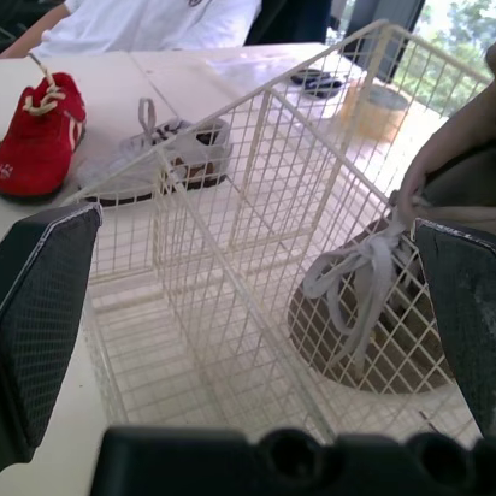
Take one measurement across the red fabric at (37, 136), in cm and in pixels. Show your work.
True size: about 6.2 cm
Opposite edges: (11, 123), (72, 153)
Size in pixels = sqrt((72 - 11)^2 + (153 - 123)^2) = 68 px
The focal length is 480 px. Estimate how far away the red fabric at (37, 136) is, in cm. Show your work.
Distance from the camera = focal length * true size / size in pixels = 480 * 6.2 / 68 = 43.8 cm
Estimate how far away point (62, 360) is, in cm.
8.0
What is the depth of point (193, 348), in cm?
34.4
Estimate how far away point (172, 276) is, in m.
0.385
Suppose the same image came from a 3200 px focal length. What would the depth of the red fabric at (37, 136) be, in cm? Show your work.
Distance from the camera = focal length * true size / size in pixels = 3200 * 6.2 / 68 = 291.8 cm
